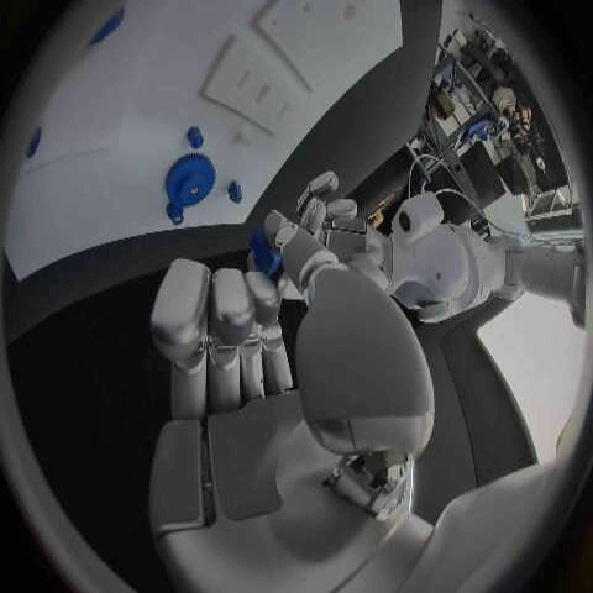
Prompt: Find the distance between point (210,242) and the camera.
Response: 31.6 cm

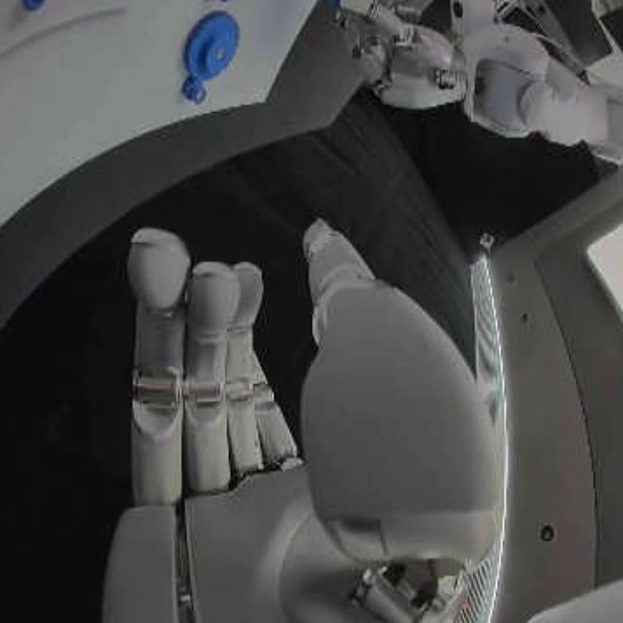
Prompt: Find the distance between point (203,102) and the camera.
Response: 21.8 cm

